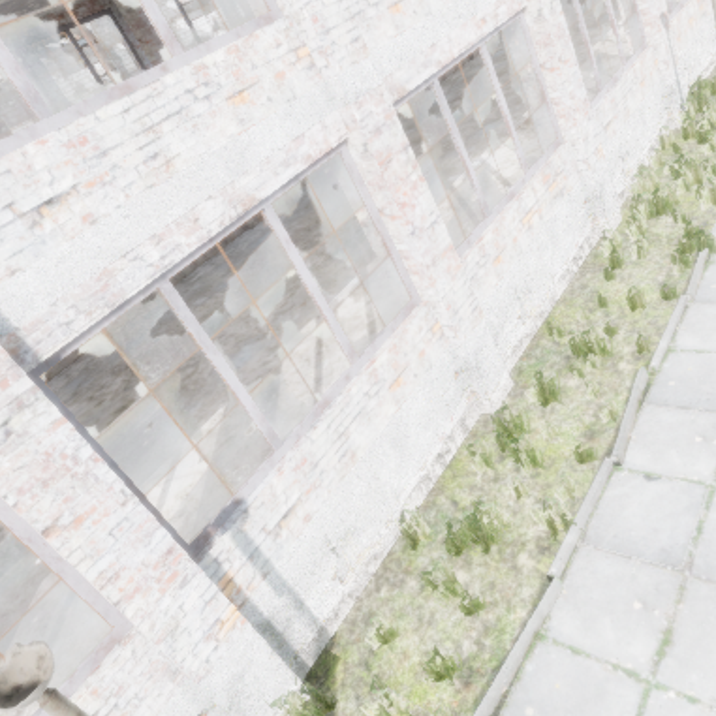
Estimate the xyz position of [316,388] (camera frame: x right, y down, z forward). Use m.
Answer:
(-0.54, 0.38, 8.37)

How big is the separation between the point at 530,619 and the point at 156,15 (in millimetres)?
6177

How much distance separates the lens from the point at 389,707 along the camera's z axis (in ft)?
18.4

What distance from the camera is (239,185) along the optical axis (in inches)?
214

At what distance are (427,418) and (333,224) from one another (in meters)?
7.82

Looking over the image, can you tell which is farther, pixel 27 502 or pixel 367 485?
pixel 367 485

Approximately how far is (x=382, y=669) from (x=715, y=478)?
3.74 m

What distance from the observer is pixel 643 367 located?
7303mm

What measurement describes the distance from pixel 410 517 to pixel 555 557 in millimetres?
1661

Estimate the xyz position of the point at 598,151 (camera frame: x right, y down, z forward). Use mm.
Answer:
(4132, -3554, 9844)

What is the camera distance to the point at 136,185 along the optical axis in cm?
481

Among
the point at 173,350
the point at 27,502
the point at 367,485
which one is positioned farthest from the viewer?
the point at 173,350

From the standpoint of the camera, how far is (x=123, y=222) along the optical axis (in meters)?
4.77

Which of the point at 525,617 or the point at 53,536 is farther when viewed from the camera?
the point at 525,617

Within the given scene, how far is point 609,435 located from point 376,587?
3.15 m

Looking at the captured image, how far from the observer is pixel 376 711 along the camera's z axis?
5545 mm

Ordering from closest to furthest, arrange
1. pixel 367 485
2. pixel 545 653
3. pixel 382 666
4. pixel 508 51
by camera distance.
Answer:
pixel 545 653 → pixel 382 666 → pixel 367 485 → pixel 508 51

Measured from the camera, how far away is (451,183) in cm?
1265

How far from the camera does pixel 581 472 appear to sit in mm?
6701

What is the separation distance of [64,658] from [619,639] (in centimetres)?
531

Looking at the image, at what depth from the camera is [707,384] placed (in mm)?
6814

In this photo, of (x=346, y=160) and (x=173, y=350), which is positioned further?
(x=173, y=350)

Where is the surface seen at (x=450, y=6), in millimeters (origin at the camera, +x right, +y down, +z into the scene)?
(1191, -4507, 7296)
